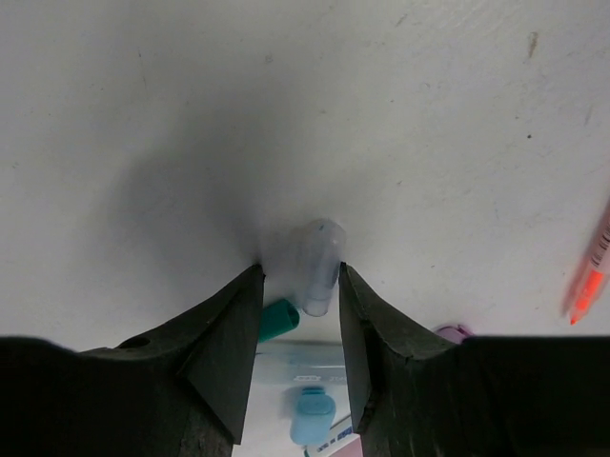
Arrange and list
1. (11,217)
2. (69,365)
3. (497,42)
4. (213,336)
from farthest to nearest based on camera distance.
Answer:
(11,217) → (497,42) → (213,336) → (69,365)

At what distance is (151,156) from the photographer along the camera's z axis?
0.114 meters

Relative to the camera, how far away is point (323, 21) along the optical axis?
95mm

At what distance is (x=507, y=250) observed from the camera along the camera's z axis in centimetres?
15.8

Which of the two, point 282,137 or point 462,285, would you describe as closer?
point 282,137

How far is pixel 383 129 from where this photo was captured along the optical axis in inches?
4.57

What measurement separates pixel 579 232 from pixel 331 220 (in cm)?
10.7

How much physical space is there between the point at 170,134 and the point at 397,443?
0.098 meters

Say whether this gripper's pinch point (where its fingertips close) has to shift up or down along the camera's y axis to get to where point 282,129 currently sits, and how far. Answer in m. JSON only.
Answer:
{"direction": "up", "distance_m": 0.048}

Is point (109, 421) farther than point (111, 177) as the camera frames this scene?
No

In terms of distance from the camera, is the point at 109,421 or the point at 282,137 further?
the point at 282,137

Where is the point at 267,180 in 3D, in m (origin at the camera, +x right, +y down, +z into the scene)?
(-0.015, -0.015, 0.123)

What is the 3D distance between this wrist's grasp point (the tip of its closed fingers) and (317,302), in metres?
0.021

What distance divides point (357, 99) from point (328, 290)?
8.2cm

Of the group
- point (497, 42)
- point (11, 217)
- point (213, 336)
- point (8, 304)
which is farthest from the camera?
point (8, 304)

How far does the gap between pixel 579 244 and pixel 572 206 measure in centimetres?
2.5

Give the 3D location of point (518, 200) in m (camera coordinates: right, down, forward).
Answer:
(0.078, -0.010, 0.141)

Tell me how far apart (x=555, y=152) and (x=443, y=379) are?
0.121 metres

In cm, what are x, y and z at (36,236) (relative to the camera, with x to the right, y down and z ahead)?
(-9.6, 0.3, 12.9)

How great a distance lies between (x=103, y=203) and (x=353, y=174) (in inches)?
3.28

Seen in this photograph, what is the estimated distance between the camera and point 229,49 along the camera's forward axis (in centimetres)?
9.7

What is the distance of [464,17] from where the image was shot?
0.098 metres

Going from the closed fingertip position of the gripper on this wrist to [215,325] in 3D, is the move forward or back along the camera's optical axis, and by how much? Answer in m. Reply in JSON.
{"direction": "back", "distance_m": 0.062}

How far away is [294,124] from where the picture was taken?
112 mm

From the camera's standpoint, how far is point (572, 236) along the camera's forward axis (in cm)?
15.7

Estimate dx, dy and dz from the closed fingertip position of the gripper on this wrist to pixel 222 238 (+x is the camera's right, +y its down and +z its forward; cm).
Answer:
(-2.8, -1.4, -1.2)

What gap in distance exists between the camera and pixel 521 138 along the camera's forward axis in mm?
123
